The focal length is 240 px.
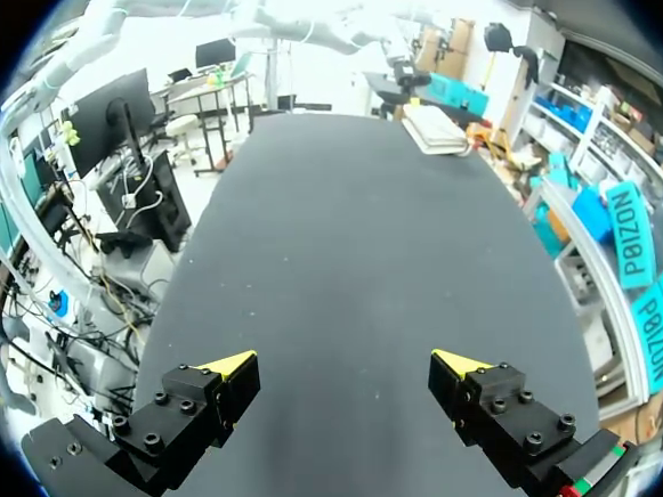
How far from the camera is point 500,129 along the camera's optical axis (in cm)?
254.2

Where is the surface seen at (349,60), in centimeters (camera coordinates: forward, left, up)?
(230.8, -18.5, 231.6)

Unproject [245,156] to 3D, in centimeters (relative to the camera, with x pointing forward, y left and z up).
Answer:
(50.4, 19.7, 21.2)

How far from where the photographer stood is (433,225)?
15.12 inches

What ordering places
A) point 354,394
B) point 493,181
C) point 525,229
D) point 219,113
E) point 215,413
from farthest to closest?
point 219,113 > point 493,181 > point 525,229 > point 354,394 > point 215,413

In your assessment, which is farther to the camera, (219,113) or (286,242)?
(219,113)

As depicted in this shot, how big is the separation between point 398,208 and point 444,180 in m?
0.184

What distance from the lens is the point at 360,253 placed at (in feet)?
1.084

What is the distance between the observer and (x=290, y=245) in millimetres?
332

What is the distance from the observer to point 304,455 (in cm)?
16.4

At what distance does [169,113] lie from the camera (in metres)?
2.118

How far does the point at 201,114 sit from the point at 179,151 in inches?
35.28

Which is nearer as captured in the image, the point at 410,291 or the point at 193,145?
the point at 410,291

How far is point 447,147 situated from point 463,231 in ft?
1.123

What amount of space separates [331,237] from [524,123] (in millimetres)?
3782

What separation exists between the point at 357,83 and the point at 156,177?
236.4 cm

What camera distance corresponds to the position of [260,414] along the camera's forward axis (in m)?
0.188

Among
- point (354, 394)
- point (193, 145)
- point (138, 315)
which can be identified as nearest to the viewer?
point (354, 394)

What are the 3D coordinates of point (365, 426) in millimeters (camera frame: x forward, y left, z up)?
(186, -31, -172)

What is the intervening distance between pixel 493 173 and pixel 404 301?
22.08 inches

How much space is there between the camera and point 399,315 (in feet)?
0.890

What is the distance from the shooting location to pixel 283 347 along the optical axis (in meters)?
0.239
